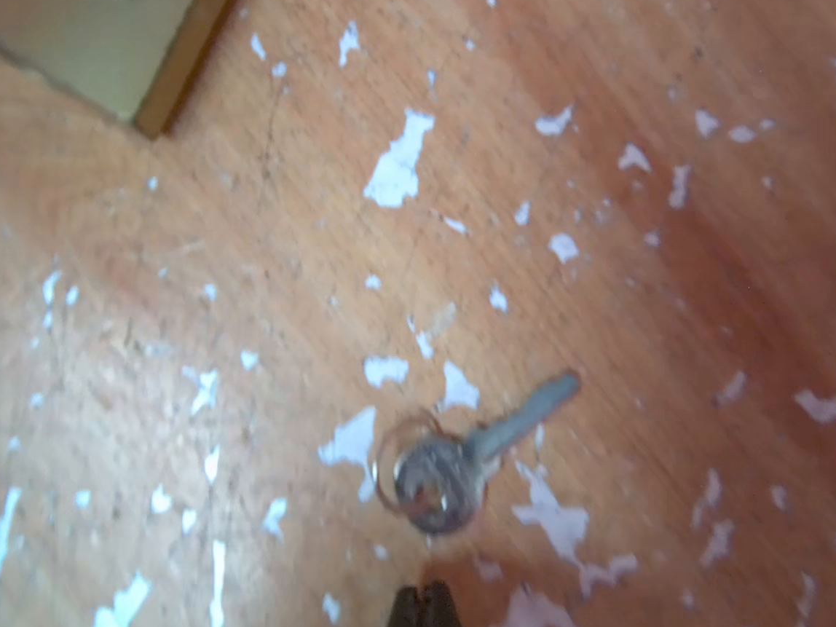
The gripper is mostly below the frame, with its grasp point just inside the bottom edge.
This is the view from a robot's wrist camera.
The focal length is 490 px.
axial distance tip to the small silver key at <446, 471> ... 1.7cm.
